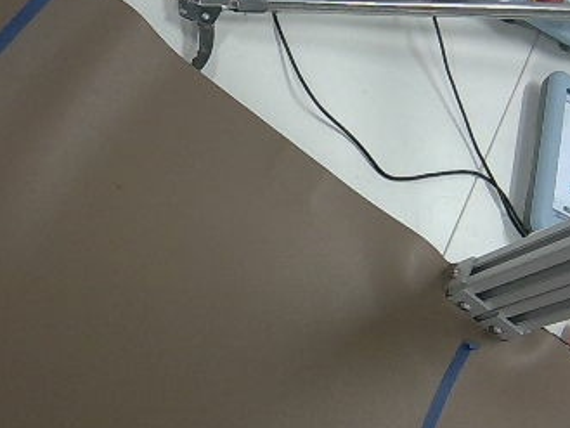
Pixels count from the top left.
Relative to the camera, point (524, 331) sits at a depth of 61.5 cm.
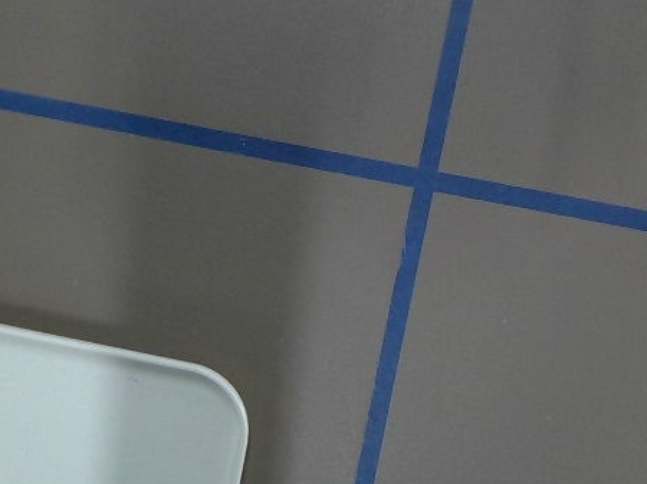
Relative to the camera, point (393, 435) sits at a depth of 34.1 cm.
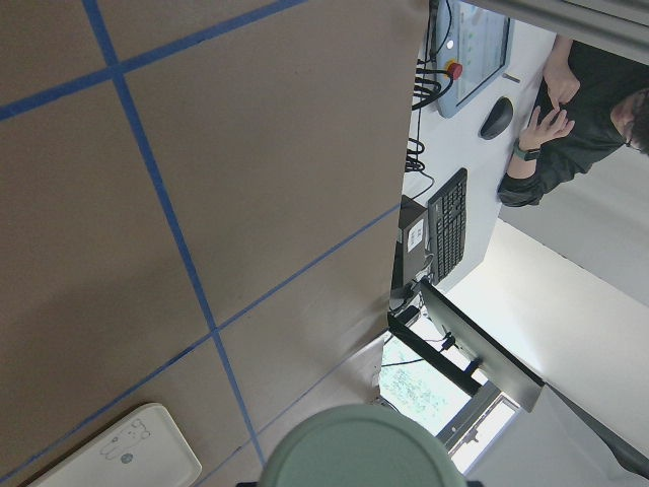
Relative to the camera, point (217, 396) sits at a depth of 78.0 cm.
